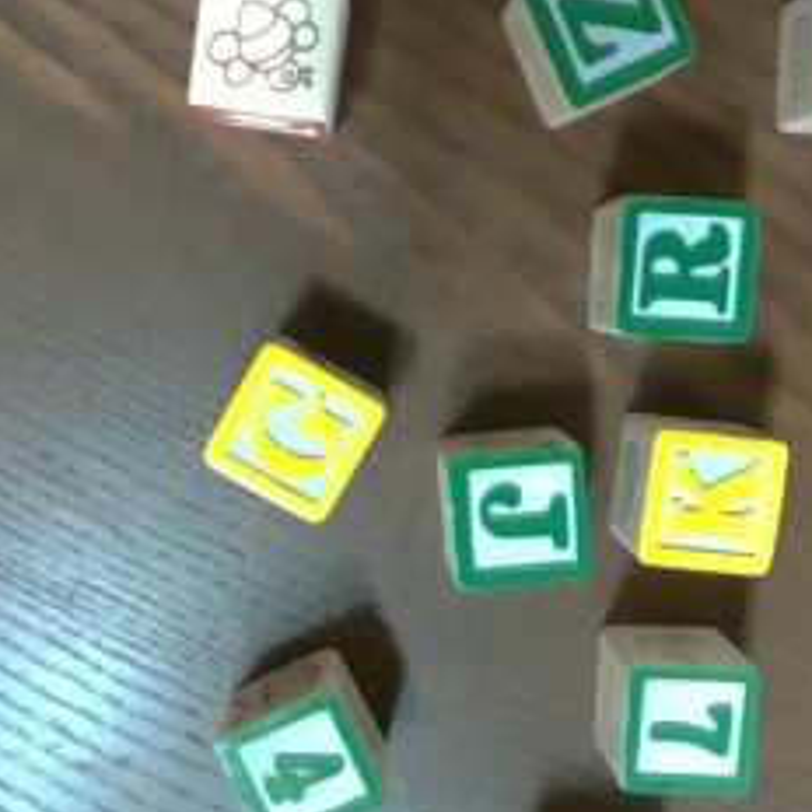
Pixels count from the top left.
Operator: How far is the pale picture cube at pixel column 278, row 12 located from the yellow cube at pixel column 299, row 421 (centimetres)?
Robot: 8.6 cm
Operator: What width must the gripper clear to close on the yellow cube at pixel column 299, row 421 (centimetres)?
Robot: 2.9 cm
Operator: Need depth of the pale picture cube at pixel column 278, row 12 from the camera. Report lengths in centimetres.
Robot: 23.6 cm
